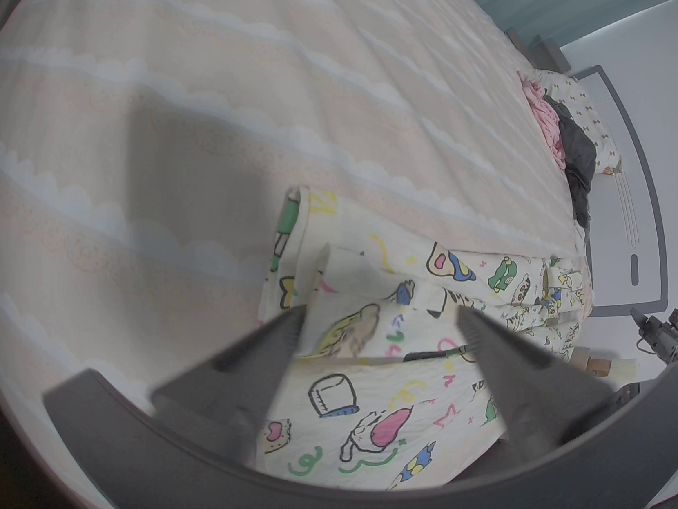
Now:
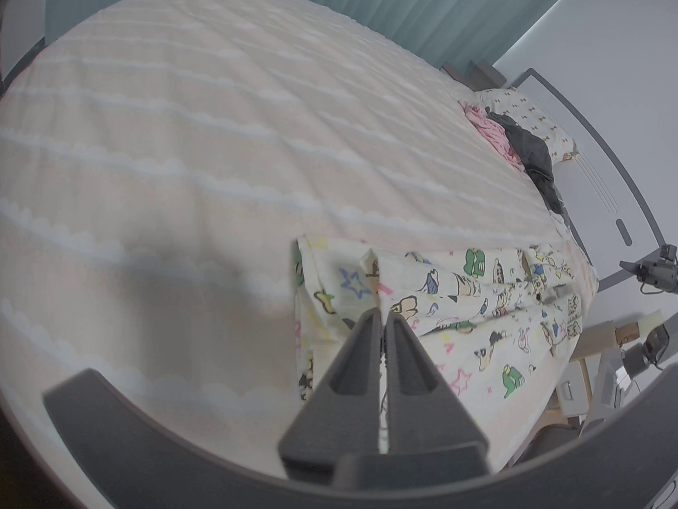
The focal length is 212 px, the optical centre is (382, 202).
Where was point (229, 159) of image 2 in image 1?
[214, 65]
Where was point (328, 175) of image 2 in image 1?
[352, 112]
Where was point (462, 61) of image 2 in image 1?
[529, 33]
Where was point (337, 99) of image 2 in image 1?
[387, 20]
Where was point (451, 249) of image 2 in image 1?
[481, 247]
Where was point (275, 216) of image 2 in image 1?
[259, 159]
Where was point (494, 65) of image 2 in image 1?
[562, 49]
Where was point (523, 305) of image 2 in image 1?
[532, 328]
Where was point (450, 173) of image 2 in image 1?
[499, 150]
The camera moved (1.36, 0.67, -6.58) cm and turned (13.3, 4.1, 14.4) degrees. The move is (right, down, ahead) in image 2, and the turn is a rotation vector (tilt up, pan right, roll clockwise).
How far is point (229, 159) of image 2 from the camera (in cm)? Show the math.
Match in image 1: (214, 65)
Lens distortion: too large to triangulate
Estimated depth ≈ 16.7 cm
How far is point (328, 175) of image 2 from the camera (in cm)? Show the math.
Match in image 1: (352, 112)
Lens distortion: small
With the camera's turn undone = (352, 112) rotated by (-13.3, -4.1, -14.4) degrees = (324, 176)
Disparity in x = 324 - 328 = -4 px, too small to triangulate
Estimated depth ≈ 22.4 cm
